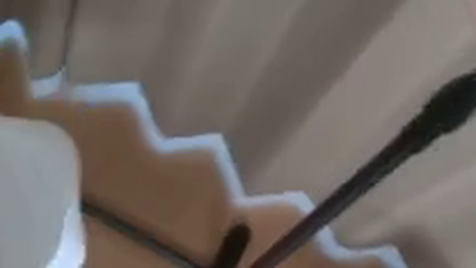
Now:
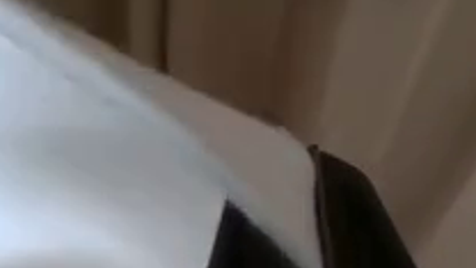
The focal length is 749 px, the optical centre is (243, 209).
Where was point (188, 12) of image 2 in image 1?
out of view
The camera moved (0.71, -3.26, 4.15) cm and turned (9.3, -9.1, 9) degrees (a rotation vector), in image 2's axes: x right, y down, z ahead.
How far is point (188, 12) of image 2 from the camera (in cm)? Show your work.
In image 1: out of view, so can't triangulate
Estimated depth ~ 84.5 cm
